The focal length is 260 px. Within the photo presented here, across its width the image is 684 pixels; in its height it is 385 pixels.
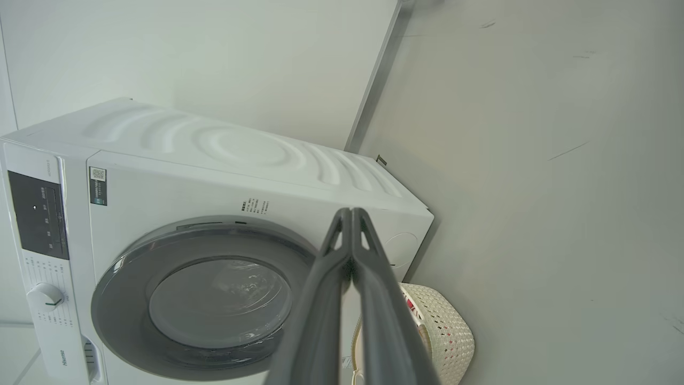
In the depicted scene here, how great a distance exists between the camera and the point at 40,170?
28.7 centimetres
